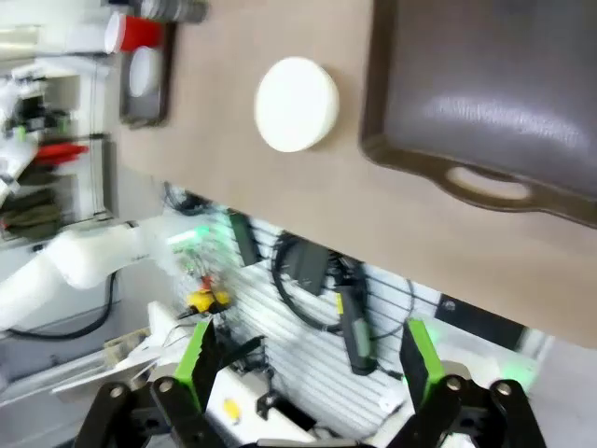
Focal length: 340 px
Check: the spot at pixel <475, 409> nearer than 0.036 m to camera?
no
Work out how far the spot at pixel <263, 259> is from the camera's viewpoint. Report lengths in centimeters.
76.7
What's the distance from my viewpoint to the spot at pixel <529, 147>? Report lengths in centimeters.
25.4
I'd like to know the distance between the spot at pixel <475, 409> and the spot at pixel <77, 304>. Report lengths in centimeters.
495.4
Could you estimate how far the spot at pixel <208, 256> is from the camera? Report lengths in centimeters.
91.4
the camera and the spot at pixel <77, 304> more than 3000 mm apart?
yes
